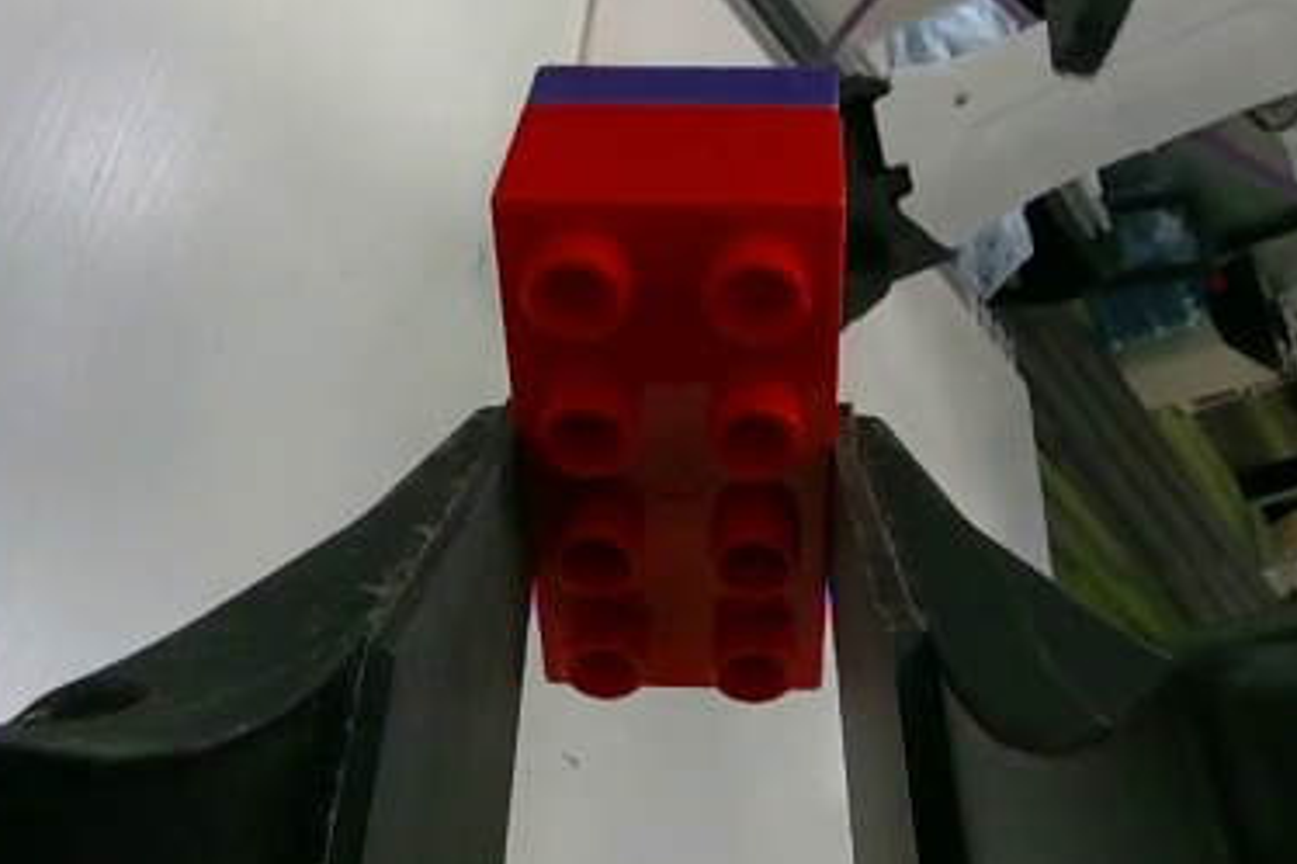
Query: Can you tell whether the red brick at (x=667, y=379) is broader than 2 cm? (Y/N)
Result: Y.
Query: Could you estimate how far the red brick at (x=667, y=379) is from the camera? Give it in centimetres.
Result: 13.0
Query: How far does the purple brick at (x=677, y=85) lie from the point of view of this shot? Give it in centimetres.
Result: 14.0
